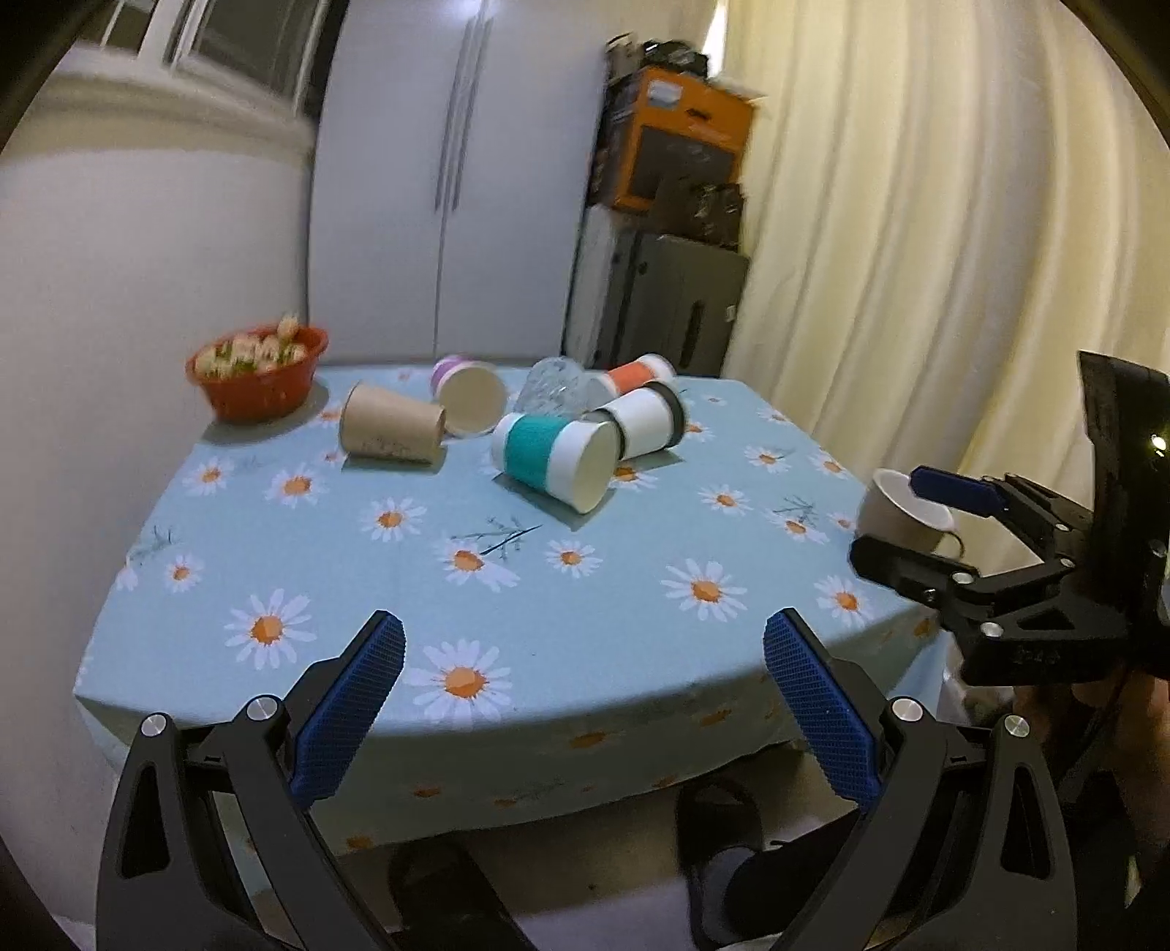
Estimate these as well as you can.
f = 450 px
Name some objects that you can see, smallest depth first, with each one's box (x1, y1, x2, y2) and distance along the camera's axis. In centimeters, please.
1. teal and white cup: [491, 413, 621, 514], 33.6 cm
2. brown paper cup: [339, 383, 445, 462], 35.9 cm
3. red plastic basket: [186, 324, 328, 424], 38.1 cm
4. orange and white cup: [430, 356, 507, 437], 43.4 cm
5. black sandal: [676, 778, 763, 951], 45.9 cm
6. orange and white cup: [586, 354, 676, 410], 48.6 cm

